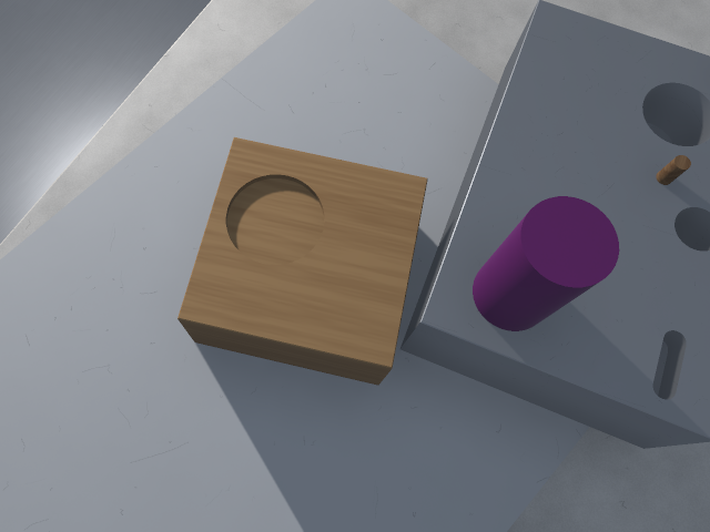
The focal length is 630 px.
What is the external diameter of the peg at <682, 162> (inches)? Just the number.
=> 0.3
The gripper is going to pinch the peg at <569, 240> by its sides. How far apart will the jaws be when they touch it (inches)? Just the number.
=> 1.4
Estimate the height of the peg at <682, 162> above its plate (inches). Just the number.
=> 0.6
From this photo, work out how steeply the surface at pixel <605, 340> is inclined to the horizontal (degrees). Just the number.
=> 0
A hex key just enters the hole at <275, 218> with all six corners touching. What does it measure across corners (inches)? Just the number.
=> 1.9
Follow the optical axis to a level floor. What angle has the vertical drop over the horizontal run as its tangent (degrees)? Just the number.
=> 70
